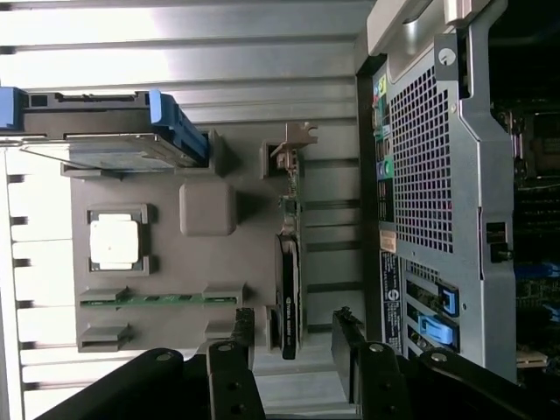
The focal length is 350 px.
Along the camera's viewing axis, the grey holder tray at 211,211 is 0.183 metres out.
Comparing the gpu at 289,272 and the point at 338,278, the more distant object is the point at 338,278.
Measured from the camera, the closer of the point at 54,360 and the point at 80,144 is the point at 80,144.
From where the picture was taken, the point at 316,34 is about 0.324 metres away.
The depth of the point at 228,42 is 0.325 metres.
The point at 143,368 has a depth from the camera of 0.090 metres.
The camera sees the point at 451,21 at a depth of 0.172 metres.
